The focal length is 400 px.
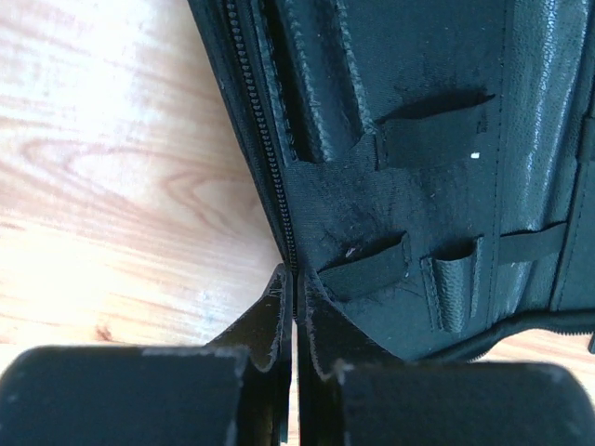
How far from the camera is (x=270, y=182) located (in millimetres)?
134

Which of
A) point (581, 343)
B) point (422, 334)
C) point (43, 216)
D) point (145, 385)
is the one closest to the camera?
point (145, 385)

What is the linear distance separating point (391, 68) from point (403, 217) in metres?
0.06

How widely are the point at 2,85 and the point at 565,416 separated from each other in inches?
5.60

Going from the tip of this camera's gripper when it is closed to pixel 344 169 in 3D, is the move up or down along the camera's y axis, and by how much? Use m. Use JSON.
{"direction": "up", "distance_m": 0.038}

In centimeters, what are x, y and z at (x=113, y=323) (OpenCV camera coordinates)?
(-7.7, 4.3, 16.9)

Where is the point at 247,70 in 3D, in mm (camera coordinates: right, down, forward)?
(-14, -43, 113)

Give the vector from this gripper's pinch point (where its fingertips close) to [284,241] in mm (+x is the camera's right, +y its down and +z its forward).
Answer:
(-4, -12, -3)

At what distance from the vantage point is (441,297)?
19.4 centimetres

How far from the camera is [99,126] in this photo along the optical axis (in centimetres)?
12.3

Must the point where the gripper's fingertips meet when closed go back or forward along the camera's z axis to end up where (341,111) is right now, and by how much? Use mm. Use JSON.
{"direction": "back", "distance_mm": 21}

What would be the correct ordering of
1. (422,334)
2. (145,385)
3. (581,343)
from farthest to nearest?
(581,343) > (422,334) > (145,385)

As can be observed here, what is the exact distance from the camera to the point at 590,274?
21.8 centimetres

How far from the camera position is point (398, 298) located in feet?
0.62

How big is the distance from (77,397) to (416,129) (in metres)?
0.14

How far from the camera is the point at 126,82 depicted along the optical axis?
11.8 centimetres

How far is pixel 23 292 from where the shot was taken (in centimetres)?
15.1

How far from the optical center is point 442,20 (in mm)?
127

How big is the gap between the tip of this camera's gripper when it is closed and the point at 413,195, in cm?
5.7

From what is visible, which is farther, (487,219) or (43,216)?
(487,219)

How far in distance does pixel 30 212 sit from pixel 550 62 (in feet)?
0.62

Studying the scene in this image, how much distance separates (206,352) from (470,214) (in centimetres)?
16.2

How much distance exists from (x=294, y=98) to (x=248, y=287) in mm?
86

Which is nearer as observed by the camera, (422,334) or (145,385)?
(145,385)

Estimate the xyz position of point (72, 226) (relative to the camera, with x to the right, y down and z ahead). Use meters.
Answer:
(-0.078, 0.001, 0.140)

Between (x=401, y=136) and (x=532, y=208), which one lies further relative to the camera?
(x=532, y=208)

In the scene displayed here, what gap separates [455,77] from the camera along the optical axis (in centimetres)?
13.9
